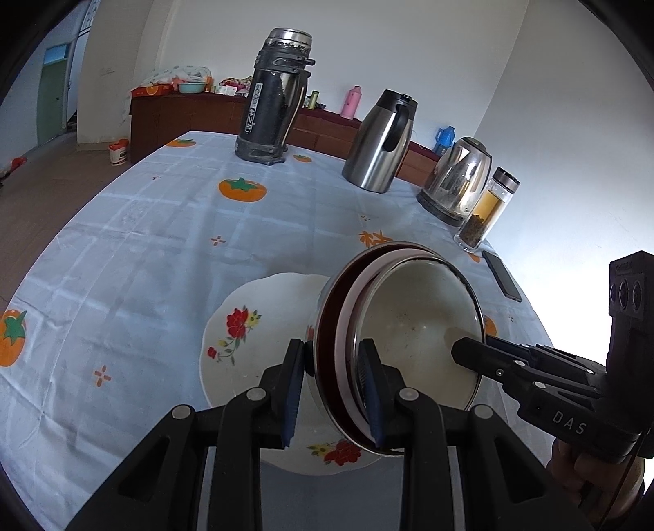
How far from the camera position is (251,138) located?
18.79 inches

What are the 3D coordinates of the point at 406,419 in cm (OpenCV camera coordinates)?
(2.5, 4.4, 7.0)

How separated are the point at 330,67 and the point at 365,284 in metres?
2.606

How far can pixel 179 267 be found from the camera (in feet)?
0.819

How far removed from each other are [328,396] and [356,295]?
1.89 inches

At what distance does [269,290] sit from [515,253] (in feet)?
6.710

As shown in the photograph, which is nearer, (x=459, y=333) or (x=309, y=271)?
(x=459, y=333)

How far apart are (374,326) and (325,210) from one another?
0.331 meters

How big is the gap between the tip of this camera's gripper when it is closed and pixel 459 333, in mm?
93

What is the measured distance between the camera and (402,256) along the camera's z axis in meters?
0.134

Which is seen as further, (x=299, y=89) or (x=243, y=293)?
(x=299, y=89)

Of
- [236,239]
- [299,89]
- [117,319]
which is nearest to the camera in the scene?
[117,319]

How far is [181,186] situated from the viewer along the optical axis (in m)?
0.365

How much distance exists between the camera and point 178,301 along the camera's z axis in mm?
221

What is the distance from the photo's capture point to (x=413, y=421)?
0.216 feet

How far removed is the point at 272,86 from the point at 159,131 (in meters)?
2.243

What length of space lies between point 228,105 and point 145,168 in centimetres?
185.6

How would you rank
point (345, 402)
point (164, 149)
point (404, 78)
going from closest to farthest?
point (345, 402) → point (164, 149) → point (404, 78)

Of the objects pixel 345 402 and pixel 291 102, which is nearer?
pixel 345 402

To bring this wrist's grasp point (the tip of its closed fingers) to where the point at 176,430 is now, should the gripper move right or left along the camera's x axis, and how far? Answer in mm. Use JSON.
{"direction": "left", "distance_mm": 47}

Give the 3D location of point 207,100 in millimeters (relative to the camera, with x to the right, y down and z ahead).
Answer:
(-1065, -1572, 1569)

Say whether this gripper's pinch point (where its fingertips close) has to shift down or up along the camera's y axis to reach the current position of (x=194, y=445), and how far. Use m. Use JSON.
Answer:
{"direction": "down", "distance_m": 0.017}

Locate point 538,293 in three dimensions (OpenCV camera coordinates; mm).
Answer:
(1454, 87, 1310)

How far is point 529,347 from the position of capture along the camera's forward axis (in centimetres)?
14.1

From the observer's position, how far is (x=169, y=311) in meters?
0.210

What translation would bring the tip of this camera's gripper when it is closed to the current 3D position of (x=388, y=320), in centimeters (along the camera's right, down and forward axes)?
(3.7, -1.0, 2.3)

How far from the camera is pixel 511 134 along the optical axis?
5.224 feet
